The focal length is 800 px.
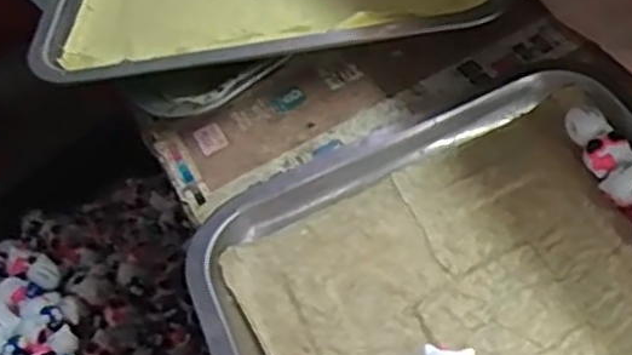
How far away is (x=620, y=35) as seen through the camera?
46.6 centimetres

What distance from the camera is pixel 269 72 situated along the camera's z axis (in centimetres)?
51.8

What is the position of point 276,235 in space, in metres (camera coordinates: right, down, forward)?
(-0.020, 0.031, 0.446)

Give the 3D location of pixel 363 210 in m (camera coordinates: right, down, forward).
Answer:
(0.027, 0.018, 0.443)

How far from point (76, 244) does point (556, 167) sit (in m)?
0.436

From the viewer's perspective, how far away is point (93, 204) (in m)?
0.783

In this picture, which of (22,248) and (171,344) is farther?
(22,248)

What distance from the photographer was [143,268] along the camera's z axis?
655mm

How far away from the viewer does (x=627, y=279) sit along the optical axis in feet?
1.269

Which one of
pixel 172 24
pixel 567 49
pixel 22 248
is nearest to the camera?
pixel 567 49

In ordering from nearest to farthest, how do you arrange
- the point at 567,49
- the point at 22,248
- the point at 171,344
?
the point at 567,49 → the point at 171,344 → the point at 22,248

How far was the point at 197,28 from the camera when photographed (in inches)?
21.39

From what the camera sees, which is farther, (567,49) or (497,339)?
(567,49)

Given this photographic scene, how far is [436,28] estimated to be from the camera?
46.3cm

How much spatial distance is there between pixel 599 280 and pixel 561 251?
25mm

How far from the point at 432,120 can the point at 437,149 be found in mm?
17

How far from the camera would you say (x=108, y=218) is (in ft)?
2.576

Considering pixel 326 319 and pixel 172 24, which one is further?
pixel 172 24

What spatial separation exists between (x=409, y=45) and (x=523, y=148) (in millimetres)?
109

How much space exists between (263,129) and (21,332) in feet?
0.828

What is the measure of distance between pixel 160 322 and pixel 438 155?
0.300 meters

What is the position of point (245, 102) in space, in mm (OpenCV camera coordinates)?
(-44, -48, 518)

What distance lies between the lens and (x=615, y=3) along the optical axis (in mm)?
479
